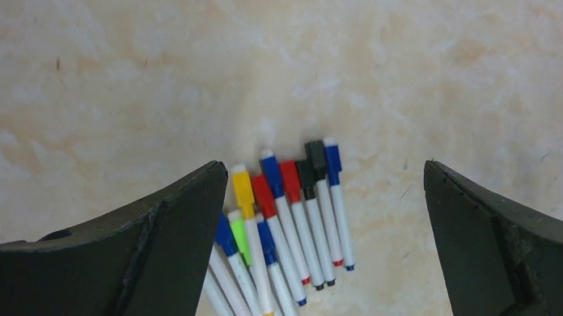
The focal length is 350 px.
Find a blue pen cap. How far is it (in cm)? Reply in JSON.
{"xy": [264, 229], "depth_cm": 26.3}
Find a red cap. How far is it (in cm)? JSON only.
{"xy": [259, 184], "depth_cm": 26.6}
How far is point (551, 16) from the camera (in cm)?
44.1
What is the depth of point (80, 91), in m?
0.24
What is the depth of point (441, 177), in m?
0.13
